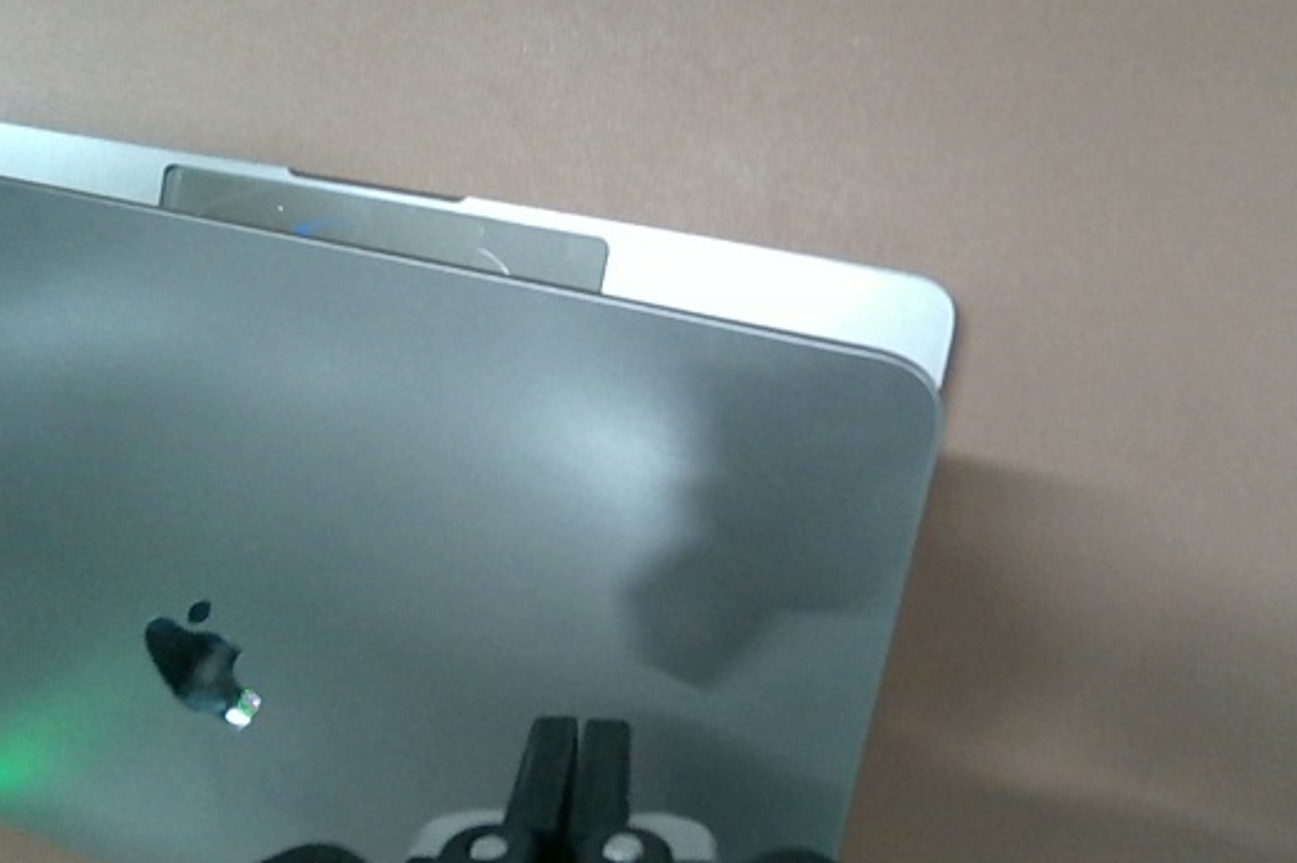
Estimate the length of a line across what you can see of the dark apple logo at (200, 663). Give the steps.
Physical size ≈ 2.1 cm
Endpoints: (180, 623), (231, 725)
Apparent size = √((231 − 180)² + (725 − 623)²) = 114 px
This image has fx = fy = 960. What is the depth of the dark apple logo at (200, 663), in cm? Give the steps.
Depth = focal length × physical size ÷ apparent size = 960 × 2.1 ÷ 114 = 17.7 cm
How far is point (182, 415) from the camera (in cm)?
17.1
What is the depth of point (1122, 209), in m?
0.216
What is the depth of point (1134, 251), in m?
0.216
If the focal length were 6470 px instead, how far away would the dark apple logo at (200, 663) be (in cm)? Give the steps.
Depth = focal length × physical size ÷ apparent size = 6470 × 2.1 ÷ 114 = 119.2 cm
